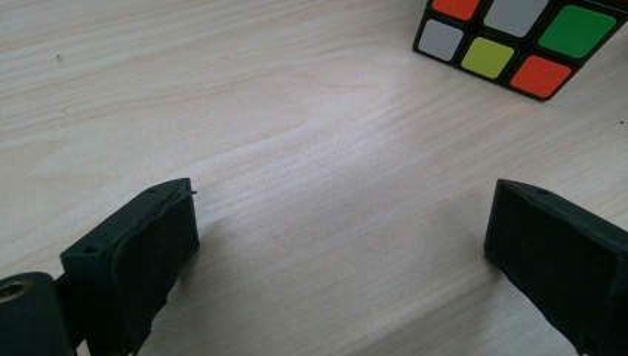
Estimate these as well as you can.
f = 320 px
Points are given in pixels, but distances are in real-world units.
(1) Length of the straight line joining point (225,31) and point (548,340)? Reply in plain English.
Solution: The distance of point (225,31) from point (548,340) is about 160 mm.
(2) Given point (373,155) and point (268,25), return the one closer to the camera. Reply in plain English.
Solution: Between point (268,25) and point (373,155), the nearer to the camera turns out to be point (373,155).
(3) What depth does the camera see point (94,177) at? Reply in plain English.
Solution: From the lens, point (94,177) is about 109 mm away.
(4) Compared with point (218,106), is point (548,340) farther from the camera?
Solution: No.
(5) Determine whether point (225,31) is located at a distance greater than 80 mm from the camera.
Solution: Yes.
